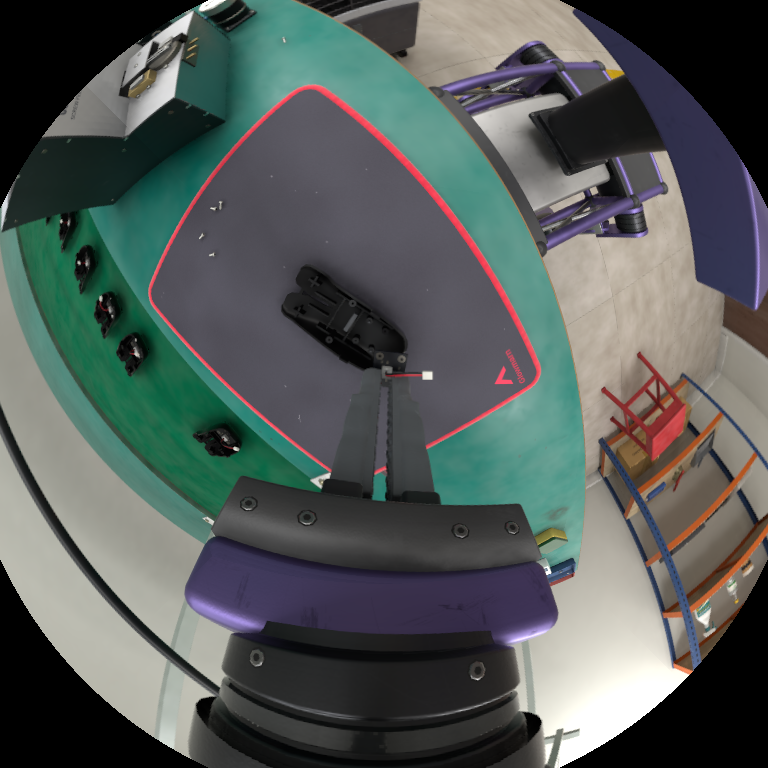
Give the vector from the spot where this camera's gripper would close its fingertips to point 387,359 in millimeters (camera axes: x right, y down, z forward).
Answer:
(2, -14, -7)

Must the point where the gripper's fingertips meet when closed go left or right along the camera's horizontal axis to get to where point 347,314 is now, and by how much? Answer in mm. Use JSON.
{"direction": "left", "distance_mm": 29}

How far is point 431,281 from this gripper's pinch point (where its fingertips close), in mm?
81

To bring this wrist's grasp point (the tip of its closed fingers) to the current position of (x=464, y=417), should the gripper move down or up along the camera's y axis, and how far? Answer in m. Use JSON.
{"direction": "down", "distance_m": 0.034}

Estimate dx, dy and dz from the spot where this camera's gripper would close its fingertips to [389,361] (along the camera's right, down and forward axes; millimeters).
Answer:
(3, -13, -6)

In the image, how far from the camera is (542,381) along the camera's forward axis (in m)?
0.217

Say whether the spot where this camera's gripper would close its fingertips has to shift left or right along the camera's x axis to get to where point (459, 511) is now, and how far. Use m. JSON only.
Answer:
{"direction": "right", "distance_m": 0.019}

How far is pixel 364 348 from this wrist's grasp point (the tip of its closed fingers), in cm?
4.4

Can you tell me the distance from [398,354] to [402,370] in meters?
0.012

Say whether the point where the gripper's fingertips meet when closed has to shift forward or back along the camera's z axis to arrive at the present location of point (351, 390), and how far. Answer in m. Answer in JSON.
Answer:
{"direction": "forward", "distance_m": 0.058}

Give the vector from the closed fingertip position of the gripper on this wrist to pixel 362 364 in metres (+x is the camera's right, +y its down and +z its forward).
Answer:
(-0.017, -0.013, 0.023)

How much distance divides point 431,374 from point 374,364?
0.041 metres

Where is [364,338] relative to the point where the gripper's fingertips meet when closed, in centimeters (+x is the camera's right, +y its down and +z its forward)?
(-1.6, -3.4, 2.9)

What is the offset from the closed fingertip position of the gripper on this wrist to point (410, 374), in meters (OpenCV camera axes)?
(0.014, -0.004, -0.026)

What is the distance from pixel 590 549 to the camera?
1.098 m

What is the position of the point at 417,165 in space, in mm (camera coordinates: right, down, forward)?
(23, -151, 129)

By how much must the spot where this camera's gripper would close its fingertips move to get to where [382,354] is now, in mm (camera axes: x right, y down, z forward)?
(-2, -17, -9)

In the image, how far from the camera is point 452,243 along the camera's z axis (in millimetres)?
157

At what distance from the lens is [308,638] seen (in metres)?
0.023

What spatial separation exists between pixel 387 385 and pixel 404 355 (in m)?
0.025
